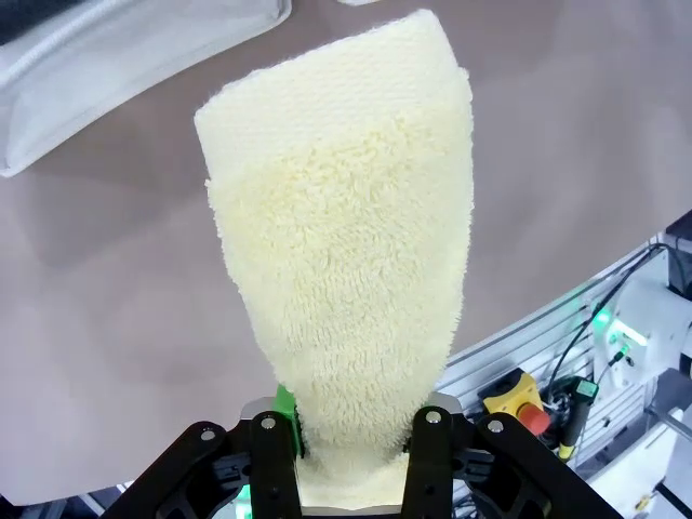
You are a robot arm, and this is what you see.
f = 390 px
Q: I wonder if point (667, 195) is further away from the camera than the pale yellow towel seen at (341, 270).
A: yep
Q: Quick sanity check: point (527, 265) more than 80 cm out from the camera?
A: nope
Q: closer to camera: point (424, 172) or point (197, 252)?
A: point (424, 172)
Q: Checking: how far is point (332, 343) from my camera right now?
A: about 9.6 cm
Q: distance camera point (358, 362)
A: about 9.8 cm
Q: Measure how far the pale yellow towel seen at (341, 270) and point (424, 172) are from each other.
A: about 2.9 cm
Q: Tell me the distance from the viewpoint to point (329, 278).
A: about 8.8 cm
